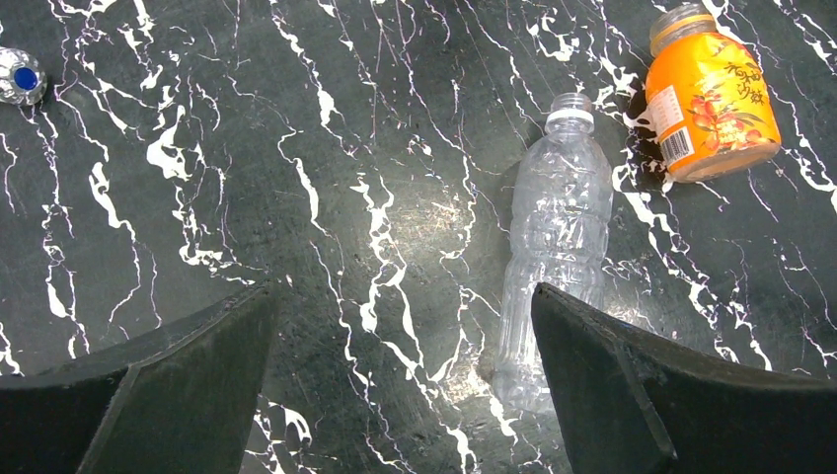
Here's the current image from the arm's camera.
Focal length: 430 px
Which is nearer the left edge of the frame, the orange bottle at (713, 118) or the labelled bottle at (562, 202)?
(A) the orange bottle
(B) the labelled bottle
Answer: (B) the labelled bottle
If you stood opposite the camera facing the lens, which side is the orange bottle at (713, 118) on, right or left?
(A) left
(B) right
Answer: (A) left
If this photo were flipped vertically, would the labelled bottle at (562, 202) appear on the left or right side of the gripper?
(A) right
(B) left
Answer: (A) right
